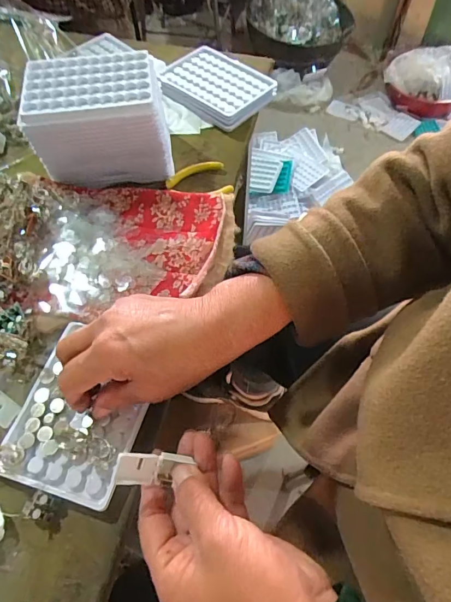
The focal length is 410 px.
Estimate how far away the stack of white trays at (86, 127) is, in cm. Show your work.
Opposite edges: (17, 122), (166, 122)
Physical size ≈ 15.7 cm
Size in the image = 166 - 17 = 149 px
Depth = focal length × physical size / size in the image = 410 × 15.7 / 149 = 43.2 cm
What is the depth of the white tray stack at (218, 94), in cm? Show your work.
Opposite edges: (173, 62), (257, 112)
Physical size ≈ 12.6 cm
Size in the image = √((257 - 173)² + (112 - 62)²) = 98 px
Depth = focal length × physical size / size in the image = 410 × 12.6 / 98 = 52.7 cm
